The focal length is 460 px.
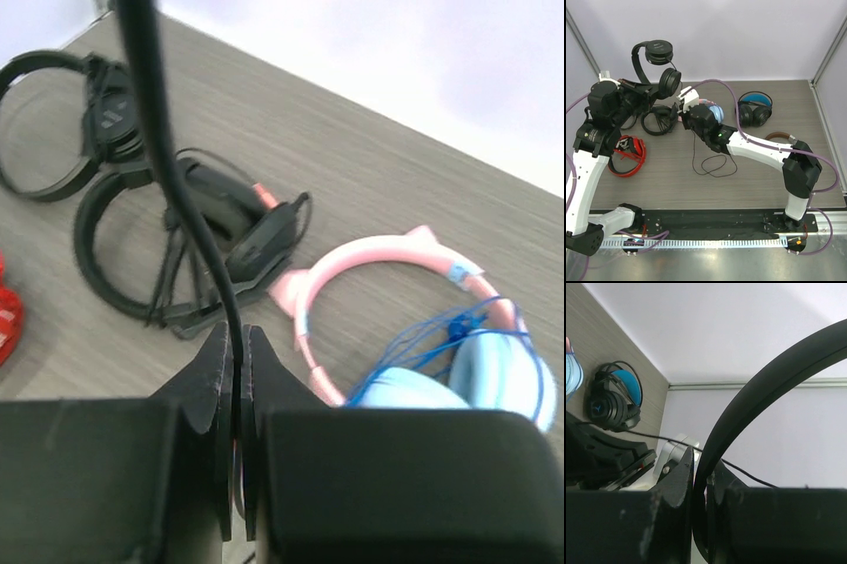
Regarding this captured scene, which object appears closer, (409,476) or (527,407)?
(409,476)

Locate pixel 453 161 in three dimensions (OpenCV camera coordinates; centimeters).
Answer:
(18.5, -13.0, 51.0)

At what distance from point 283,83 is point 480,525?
573mm

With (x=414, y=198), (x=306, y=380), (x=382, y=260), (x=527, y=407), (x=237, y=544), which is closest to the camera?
(x=237, y=544)

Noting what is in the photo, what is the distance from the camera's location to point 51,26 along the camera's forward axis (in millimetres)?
572

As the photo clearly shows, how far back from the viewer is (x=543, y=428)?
31.8 centimetres

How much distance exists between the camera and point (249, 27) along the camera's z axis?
0.553 meters

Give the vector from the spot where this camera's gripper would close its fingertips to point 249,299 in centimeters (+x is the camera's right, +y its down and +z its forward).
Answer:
(-1.3, -0.3, 22.6)

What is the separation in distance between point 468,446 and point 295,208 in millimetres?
368

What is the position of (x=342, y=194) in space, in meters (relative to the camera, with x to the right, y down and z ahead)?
(0.061, -0.089, 0.474)

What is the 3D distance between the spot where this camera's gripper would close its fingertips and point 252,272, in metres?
0.221

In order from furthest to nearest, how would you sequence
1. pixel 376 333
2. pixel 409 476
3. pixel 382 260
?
pixel 382 260 > pixel 376 333 > pixel 409 476

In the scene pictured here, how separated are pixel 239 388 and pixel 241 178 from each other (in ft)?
1.316

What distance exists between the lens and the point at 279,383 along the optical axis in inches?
3.72

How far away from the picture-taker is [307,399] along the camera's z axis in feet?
0.278

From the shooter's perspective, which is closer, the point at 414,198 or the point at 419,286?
the point at 419,286

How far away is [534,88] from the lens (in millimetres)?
445

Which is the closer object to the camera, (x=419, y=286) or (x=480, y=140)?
(x=419, y=286)

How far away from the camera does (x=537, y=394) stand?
12.52 inches

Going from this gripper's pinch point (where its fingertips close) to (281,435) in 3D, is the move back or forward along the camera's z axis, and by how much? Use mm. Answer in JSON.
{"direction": "back", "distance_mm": 115}

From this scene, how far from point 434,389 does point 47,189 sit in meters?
0.371

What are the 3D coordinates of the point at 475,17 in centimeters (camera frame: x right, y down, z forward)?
(17.4, -23.8, 42.4)

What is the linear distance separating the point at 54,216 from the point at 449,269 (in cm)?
37.3

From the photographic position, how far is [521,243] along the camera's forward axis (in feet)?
1.528

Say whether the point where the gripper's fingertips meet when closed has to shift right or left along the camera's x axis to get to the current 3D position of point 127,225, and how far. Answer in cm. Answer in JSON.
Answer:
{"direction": "left", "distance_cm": 13.6}

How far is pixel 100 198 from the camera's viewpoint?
39.5cm

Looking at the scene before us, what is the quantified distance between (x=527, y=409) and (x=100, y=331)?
32.8cm
